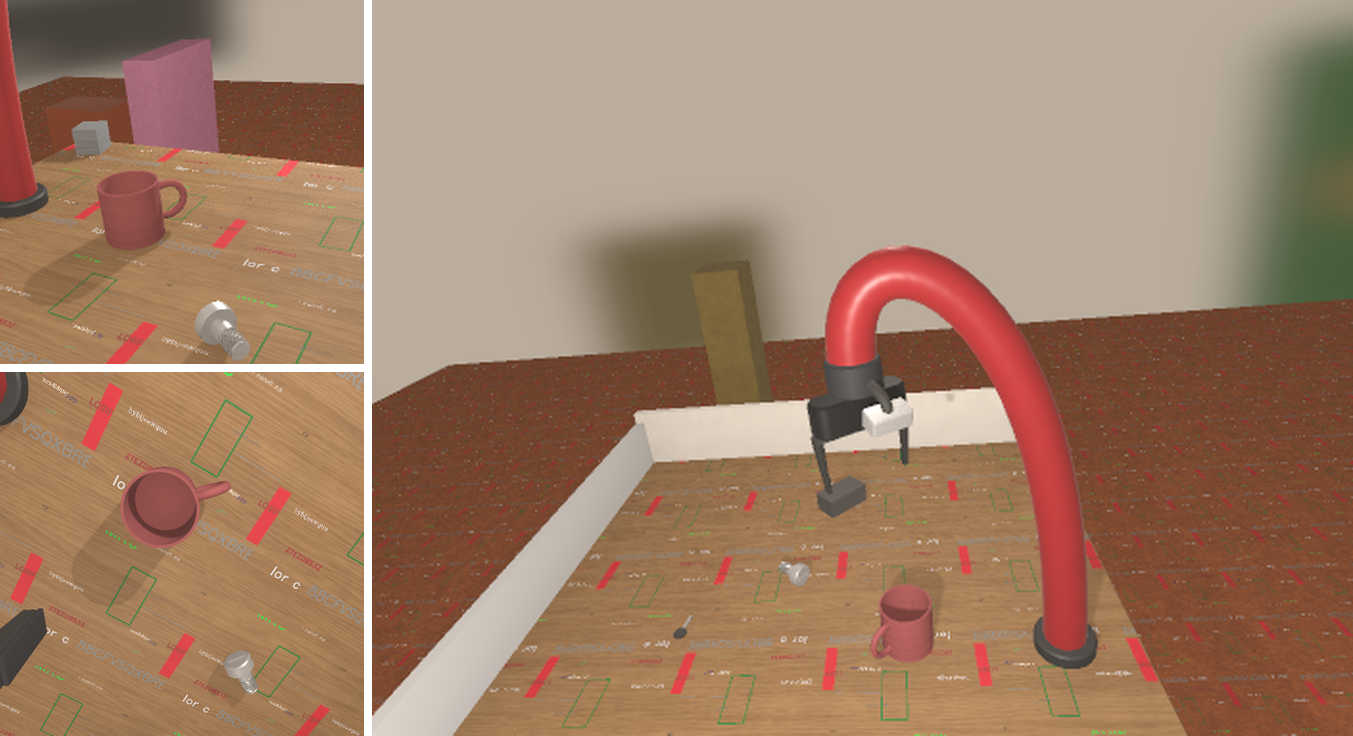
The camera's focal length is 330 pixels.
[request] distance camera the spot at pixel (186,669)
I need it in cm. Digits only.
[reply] 47.1
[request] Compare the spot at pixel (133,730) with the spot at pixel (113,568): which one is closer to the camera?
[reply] spot at pixel (113,568)
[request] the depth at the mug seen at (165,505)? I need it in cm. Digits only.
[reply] 40.3
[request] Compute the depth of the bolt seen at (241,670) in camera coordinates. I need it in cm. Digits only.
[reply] 42.6
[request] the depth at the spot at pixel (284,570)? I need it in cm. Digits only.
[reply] 42.7
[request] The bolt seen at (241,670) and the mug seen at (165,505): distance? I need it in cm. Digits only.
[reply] 22.9
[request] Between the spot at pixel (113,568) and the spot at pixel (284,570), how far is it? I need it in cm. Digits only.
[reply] 22.0
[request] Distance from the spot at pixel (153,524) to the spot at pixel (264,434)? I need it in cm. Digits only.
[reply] 16.6
